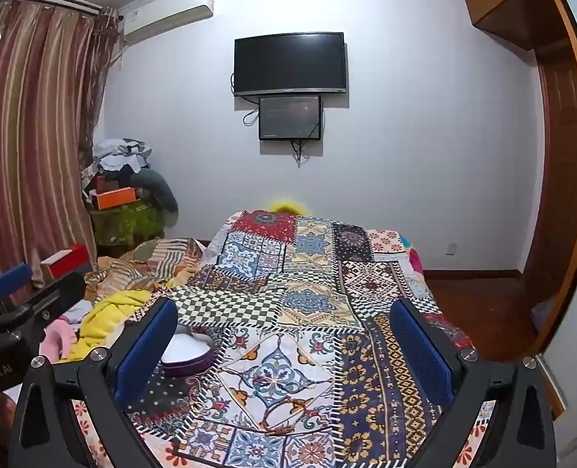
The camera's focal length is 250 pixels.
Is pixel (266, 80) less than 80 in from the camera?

yes

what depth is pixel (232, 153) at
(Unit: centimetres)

165.9 cm

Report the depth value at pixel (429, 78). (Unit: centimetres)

126.8 cm

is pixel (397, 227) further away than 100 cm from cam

yes

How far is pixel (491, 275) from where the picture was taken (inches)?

64.6 in

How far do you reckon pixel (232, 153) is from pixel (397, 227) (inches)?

49.6 in

